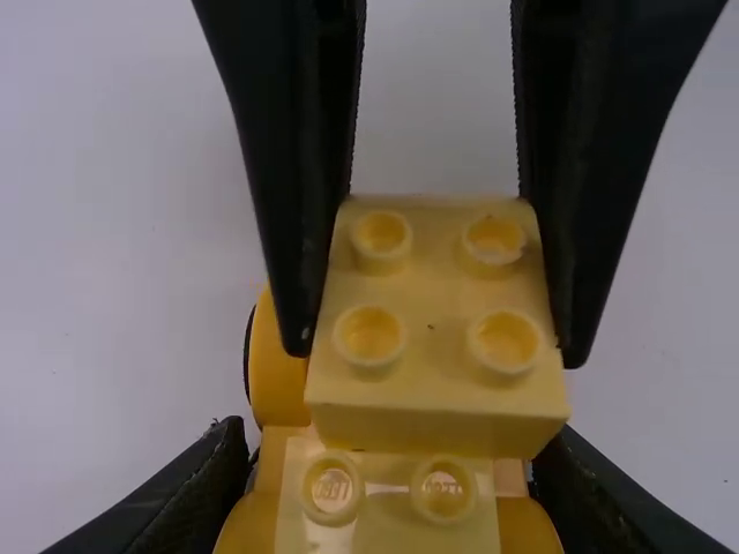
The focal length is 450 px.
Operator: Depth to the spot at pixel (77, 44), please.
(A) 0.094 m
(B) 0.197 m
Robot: (B) 0.197 m
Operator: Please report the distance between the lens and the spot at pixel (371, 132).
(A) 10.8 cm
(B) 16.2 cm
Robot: (B) 16.2 cm
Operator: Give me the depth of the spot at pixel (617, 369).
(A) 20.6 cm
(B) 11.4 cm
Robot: (B) 11.4 cm
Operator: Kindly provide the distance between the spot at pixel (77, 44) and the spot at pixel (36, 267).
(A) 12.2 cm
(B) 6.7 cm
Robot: (A) 12.2 cm
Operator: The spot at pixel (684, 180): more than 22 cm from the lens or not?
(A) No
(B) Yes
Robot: (A) No
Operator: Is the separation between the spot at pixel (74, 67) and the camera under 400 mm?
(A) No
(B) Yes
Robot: (B) Yes
